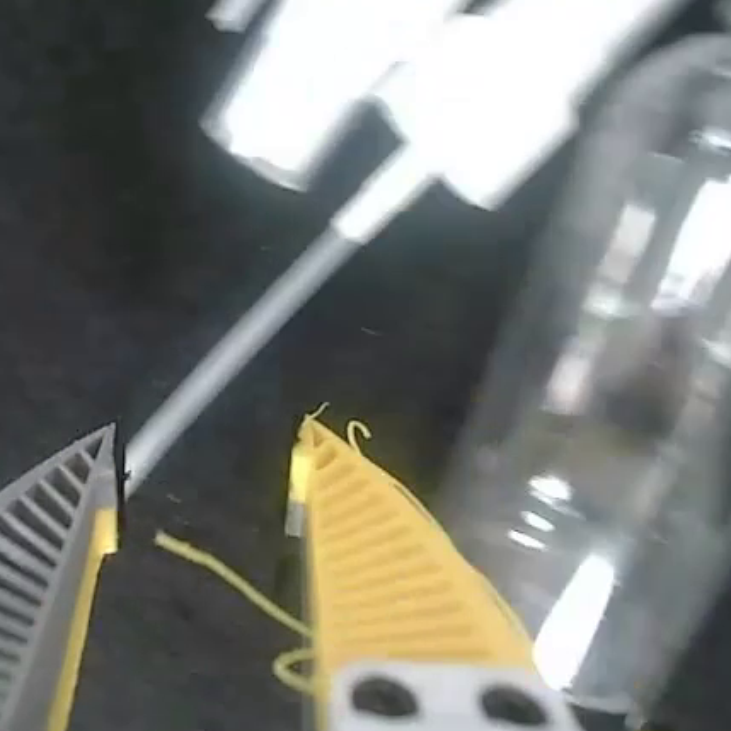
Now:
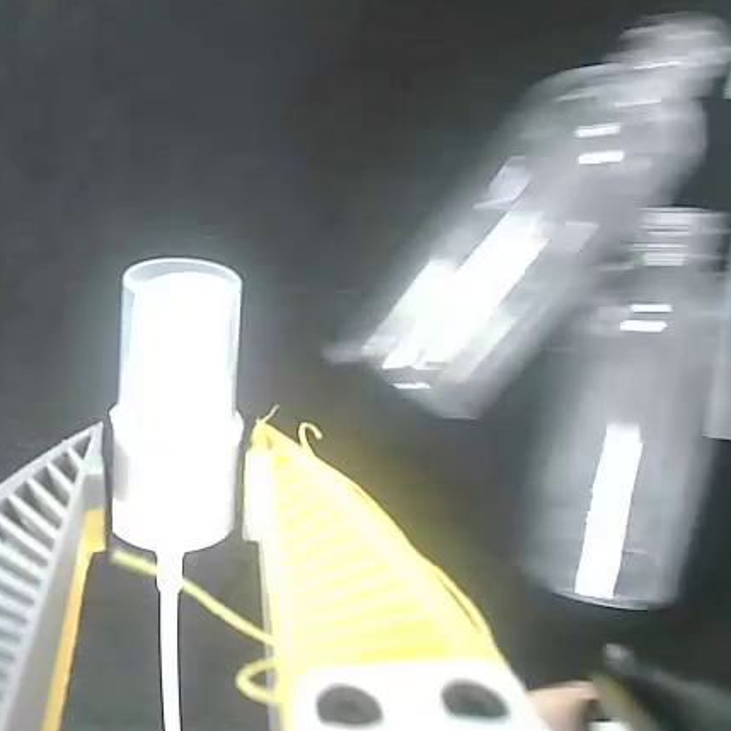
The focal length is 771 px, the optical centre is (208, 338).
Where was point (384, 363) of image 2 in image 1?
hidden
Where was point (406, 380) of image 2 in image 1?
hidden
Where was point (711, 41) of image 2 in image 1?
out of view
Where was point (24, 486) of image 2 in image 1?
on the gripper
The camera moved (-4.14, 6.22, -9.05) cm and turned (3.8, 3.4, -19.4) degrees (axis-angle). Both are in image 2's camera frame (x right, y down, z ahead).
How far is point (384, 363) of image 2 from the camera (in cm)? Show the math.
Same point in image 1: hidden, so can't triangulate
Depth ≈ 24.7 cm
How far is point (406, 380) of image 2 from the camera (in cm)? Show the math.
Same point in image 1: hidden, so can't triangulate
Depth ≈ 24.7 cm
